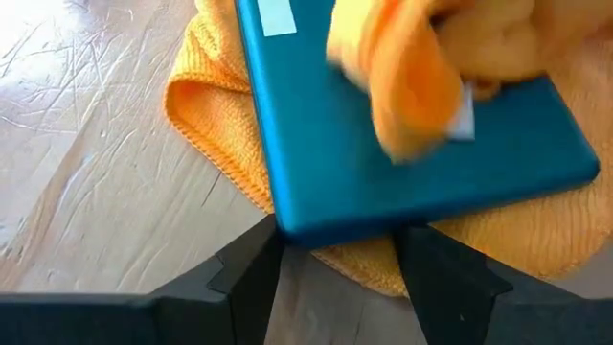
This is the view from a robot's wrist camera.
**Question:** how far forward must the claw go to be level with the white label near (271, 14)
A rough figure will do. Reply in plain English.
**Answer:** Along the gripper's pointing direction, the white label near (271, 14) lies ahead of the fingertips by 3 cm.

**Question:** To get the tool pointing straight at the white label near (271, 14), which way do I go and by how much? A rough figure will do. Reply in plain English.
**Answer:** To aim the arm at the white label near (271, 14), jog it 2 cm left and 7 cm up.

